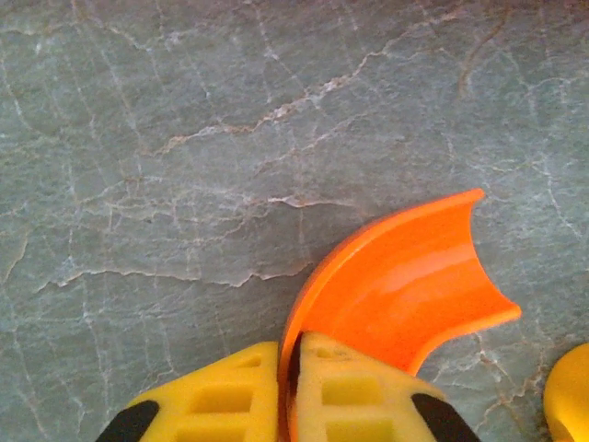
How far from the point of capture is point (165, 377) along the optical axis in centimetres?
10.1

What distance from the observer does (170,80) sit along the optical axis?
102 millimetres

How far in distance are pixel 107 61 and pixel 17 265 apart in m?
0.063

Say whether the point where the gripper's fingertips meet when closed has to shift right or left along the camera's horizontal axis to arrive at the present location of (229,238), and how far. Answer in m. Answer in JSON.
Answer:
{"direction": "left", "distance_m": 0.018}

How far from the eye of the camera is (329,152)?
10.3 cm

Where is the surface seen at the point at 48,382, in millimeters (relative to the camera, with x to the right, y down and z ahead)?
(-68, 45, 101)

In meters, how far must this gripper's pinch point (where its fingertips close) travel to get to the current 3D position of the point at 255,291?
0.021

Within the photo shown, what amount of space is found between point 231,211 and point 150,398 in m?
0.052

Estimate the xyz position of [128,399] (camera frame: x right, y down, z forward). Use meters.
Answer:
(-0.046, 0.050, 0.101)

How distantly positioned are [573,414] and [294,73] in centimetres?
11.7

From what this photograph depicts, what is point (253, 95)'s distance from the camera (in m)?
0.103

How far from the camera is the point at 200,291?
0.102 m

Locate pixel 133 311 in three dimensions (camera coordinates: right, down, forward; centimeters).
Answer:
(-4.4, 2.5, 10.1)

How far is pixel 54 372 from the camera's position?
0.101 metres

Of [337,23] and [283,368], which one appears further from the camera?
[337,23]

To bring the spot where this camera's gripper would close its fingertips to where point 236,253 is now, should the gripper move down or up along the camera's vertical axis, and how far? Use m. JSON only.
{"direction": "up", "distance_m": 0.026}

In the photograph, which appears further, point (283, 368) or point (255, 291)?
point (255, 291)

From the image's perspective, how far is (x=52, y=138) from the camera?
102 millimetres

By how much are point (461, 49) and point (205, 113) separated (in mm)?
76

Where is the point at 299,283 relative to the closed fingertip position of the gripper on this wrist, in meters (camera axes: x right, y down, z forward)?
(0.002, -0.017, 0.009)

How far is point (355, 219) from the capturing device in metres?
0.103

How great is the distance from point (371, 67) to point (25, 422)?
14.0 centimetres

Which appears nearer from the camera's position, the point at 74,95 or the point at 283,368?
the point at 283,368

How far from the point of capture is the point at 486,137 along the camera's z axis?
0.104 metres
